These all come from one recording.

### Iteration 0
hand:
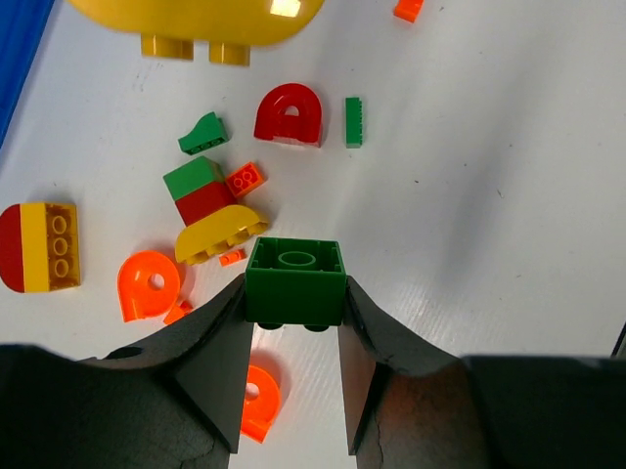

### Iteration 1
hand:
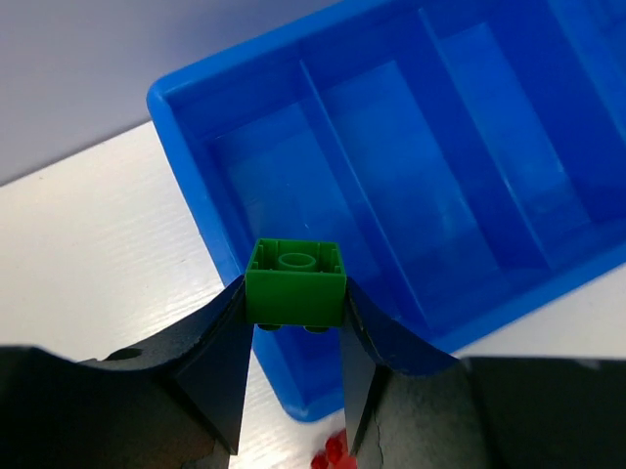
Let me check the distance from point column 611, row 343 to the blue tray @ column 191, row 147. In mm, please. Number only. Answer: 332
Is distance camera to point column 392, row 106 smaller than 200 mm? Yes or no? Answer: no
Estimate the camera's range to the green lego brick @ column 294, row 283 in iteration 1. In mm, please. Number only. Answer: 122
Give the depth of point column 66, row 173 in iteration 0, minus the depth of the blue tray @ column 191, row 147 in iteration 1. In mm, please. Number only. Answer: 81
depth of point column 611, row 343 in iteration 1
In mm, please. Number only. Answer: 288
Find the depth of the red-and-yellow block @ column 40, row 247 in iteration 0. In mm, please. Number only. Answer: 266
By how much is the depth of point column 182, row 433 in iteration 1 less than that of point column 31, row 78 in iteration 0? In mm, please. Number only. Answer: 233
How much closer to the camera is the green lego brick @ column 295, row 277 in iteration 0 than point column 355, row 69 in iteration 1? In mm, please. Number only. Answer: 154
